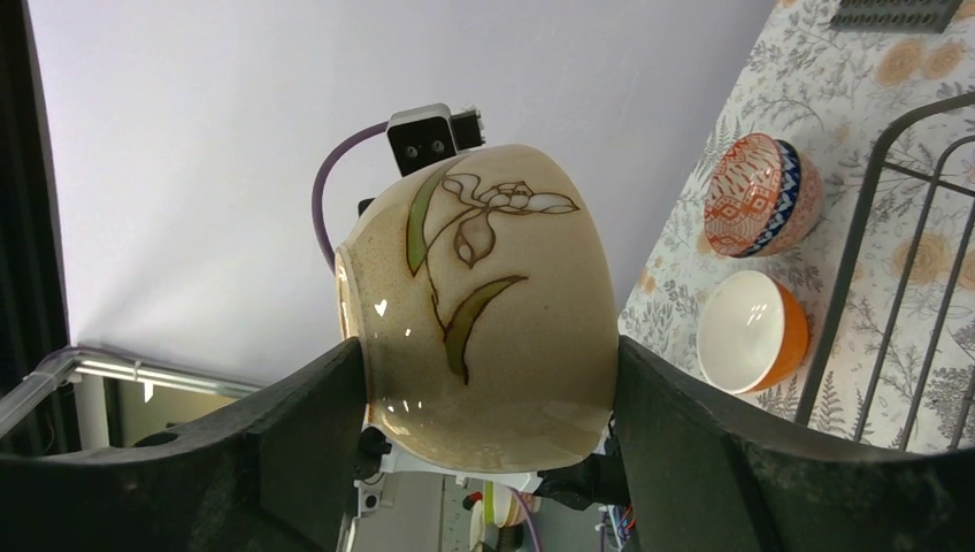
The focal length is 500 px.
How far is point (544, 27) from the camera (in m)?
0.668
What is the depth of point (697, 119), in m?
0.735
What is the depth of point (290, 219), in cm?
79.1
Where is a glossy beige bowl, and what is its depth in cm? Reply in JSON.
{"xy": [478, 309], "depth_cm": 12.5}
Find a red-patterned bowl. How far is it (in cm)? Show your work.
Location: (746, 177)
Endpoints: (728, 254), (758, 133)
Size in pixels = sqrt((758 - 728)^2 + (254 - 133)^2) = 125 px
True size ≈ 11.6 cm
Depth = focal length * true size / size in pixels = 500 * 11.6 / 125 = 46.4 cm
